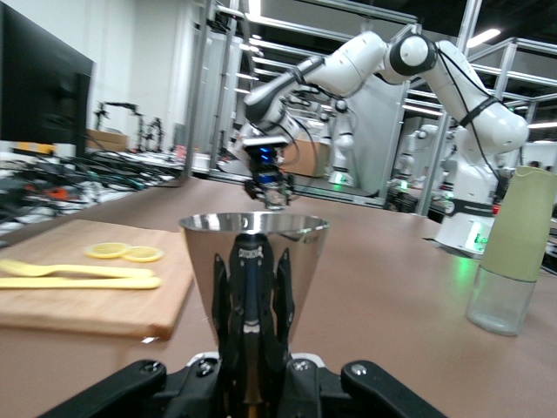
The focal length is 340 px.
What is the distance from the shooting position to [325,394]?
0.339 ft

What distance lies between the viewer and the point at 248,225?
16.2 centimetres

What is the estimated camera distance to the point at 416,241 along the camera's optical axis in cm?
102.7

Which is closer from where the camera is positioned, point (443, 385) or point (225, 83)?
point (443, 385)

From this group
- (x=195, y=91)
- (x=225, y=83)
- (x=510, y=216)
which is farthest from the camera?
(x=225, y=83)

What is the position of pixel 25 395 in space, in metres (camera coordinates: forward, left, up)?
(0.235, 0.180, -0.128)

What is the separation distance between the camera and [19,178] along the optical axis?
0.735 m

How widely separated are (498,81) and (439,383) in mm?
2522

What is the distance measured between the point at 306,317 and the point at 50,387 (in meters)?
0.268

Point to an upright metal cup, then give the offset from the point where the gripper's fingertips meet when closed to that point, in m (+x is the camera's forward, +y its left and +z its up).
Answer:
(253, 278), offset (-0.066, -0.002, 0.043)

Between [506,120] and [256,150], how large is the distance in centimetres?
60.2

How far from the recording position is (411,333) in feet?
1.402

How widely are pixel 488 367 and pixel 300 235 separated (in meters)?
0.396

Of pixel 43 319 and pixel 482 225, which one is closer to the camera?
pixel 43 319

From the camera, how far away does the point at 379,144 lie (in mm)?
2481

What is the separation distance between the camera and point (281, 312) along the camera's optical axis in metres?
0.103

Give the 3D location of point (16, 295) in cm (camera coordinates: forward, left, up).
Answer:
(32.6, 25.8, -8.1)

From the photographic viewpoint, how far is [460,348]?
0.411 metres
